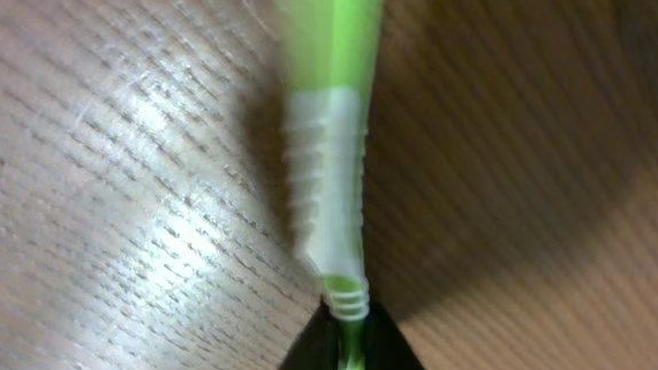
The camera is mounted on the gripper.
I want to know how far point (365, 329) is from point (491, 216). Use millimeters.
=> Straight line: 38 mm.
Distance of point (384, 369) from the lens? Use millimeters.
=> About 60 mm.
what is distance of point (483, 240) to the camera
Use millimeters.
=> Roughly 87 mm.
